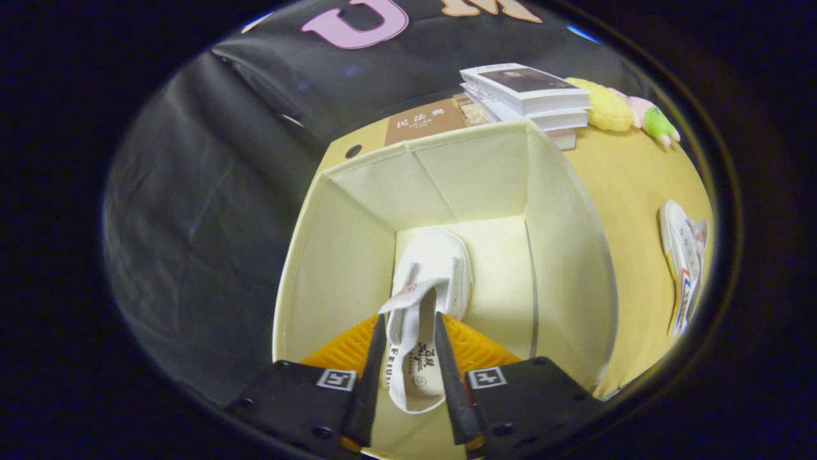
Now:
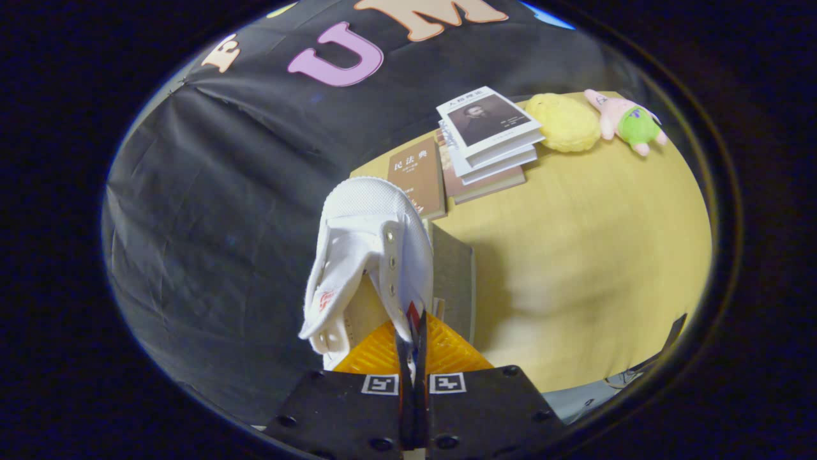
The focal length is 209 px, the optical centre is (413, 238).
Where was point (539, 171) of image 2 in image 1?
[583, 141]
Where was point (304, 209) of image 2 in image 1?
[265, 177]
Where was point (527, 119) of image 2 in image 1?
[575, 86]
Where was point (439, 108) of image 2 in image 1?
[463, 71]
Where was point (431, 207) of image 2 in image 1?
hidden
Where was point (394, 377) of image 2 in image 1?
on the gripper
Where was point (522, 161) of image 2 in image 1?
[573, 125]
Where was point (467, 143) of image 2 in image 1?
[516, 90]
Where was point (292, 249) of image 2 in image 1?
[241, 228]
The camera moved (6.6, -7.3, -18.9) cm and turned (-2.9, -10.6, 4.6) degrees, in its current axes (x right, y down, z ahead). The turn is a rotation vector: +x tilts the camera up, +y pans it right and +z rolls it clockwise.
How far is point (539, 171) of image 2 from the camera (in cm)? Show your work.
In image 1: (583, 141)
Lens distortion: too large to triangulate
Depth ~ 36.1 cm
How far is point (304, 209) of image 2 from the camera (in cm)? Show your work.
In image 1: (265, 177)
Lens distortion: too large to triangulate
Depth ~ 79.9 cm
